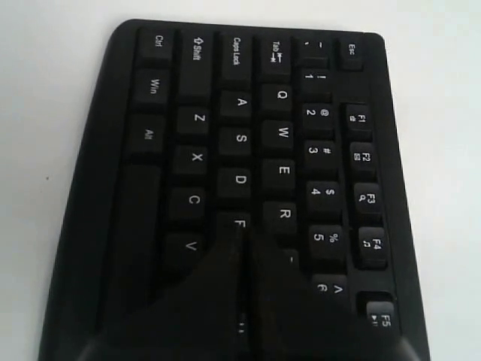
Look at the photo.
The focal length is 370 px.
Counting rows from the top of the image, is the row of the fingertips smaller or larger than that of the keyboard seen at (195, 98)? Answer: Larger
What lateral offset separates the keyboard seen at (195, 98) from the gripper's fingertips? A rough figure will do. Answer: Left 2 centimetres
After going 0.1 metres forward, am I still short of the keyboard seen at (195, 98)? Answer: Nope
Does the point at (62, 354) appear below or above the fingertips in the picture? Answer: Below
